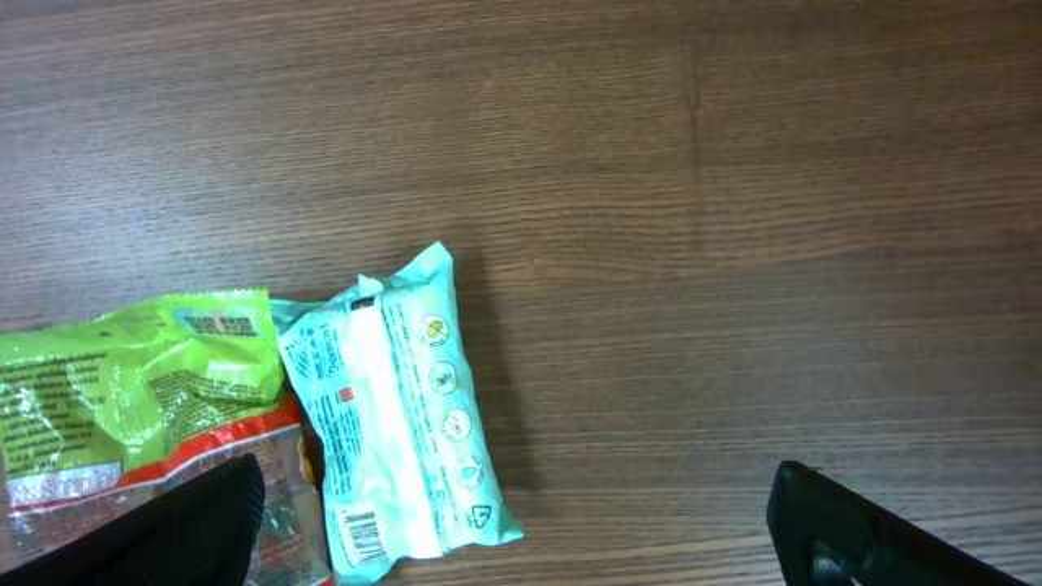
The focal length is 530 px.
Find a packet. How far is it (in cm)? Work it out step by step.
Location: (370, 347)
Endpoints: (319, 435), (473, 395)
Size in the image = √((473 − 319)² + (435 − 395)²) = 159 px
True size ≈ 6.5 cm
Distance = focal length × true size / size in the image = 530 × 6.5 / 159 = 21.7 cm
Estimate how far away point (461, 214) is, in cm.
23.6
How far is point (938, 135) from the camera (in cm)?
23.1
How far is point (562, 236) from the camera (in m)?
0.234
